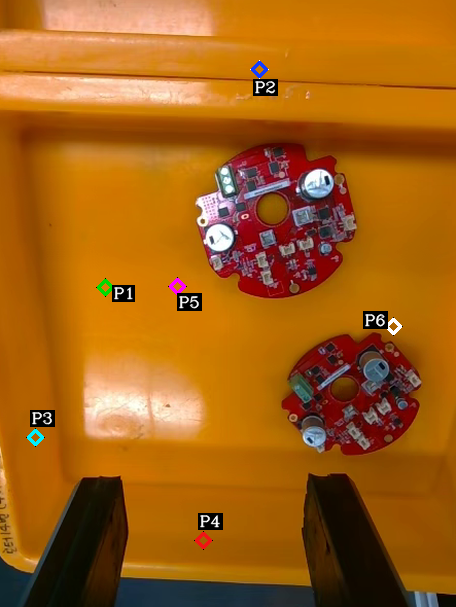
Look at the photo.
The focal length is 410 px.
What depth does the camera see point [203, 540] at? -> 28.6 cm
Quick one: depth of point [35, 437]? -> 27.6 cm
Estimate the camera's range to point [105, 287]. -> 26.7 cm
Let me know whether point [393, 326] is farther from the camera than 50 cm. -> No
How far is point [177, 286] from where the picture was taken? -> 26.6 cm
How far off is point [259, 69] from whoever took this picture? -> 16.5 cm
